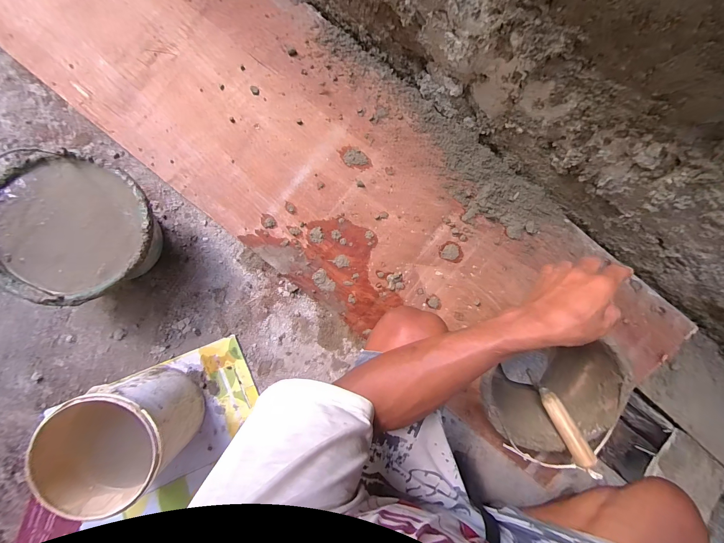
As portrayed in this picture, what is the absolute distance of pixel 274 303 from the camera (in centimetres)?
68.4

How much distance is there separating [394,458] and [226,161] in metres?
0.630

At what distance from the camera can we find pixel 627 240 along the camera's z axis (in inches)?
24.91

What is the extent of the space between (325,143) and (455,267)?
1.270 feet

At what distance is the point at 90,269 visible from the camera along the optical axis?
20.36 inches

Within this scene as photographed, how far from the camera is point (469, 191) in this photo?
66.2 centimetres

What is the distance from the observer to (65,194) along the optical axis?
518 mm

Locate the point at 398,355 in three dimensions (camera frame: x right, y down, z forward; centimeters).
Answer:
(4.2, 9.5, 35.3)

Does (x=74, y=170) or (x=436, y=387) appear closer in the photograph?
(x=436, y=387)

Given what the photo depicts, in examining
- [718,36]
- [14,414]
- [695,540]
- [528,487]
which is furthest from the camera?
[528,487]

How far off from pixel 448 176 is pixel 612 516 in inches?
25.03

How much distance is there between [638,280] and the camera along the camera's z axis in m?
0.673

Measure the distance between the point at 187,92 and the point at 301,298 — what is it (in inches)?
19.43

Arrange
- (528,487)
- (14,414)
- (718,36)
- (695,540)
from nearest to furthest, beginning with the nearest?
(718,36)
(695,540)
(14,414)
(528,487)

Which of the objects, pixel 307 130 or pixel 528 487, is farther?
pixel 528 487

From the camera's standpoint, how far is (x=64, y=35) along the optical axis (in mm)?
624

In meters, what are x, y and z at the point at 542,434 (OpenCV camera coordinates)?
(0.332, 0.300, 0.571)

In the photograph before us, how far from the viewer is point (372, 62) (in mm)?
667

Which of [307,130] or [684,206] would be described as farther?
[307,130]

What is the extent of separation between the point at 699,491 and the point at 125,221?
1.338 meters

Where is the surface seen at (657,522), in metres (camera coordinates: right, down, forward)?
(0.424, 0.360, 0.444)

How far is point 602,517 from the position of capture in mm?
471

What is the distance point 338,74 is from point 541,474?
98.4 centimetres
